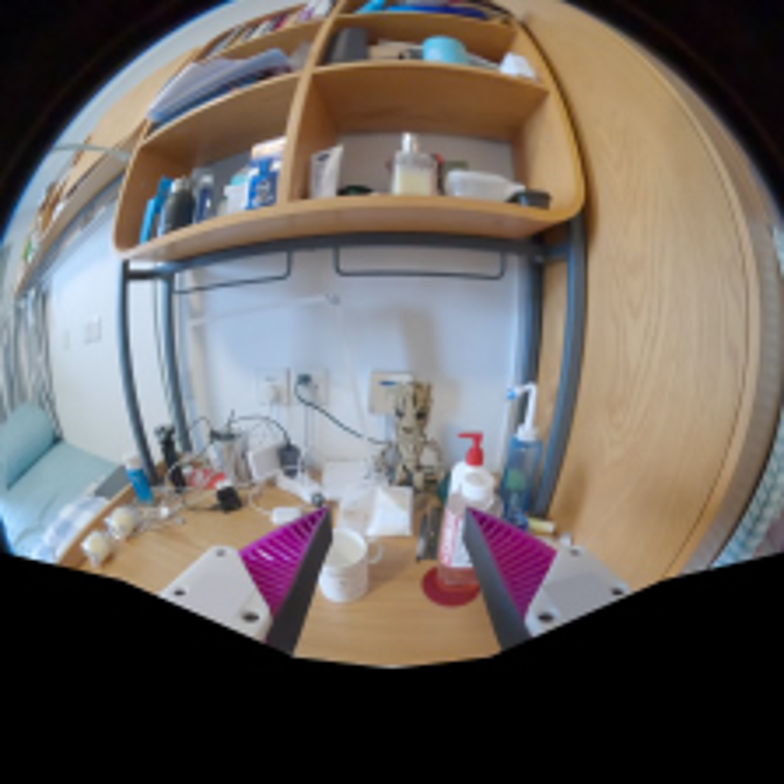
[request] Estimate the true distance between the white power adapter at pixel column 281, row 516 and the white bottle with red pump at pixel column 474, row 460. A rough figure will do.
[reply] It's about 35cm.
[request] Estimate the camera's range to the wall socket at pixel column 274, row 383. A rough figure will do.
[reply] Looks like 65cm.
